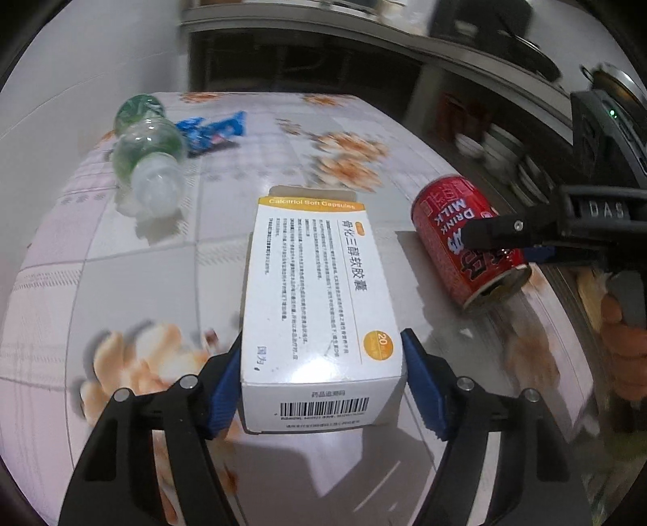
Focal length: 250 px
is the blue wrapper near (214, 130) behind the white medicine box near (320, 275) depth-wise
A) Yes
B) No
A)

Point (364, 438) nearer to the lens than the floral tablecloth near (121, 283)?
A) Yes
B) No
A)

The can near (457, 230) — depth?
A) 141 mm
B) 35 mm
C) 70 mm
A)

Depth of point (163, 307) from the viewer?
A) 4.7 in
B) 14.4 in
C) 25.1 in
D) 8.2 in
A)

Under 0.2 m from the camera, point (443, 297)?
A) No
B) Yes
B)

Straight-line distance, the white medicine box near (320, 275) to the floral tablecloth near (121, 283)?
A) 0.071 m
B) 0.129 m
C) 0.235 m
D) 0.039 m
B)

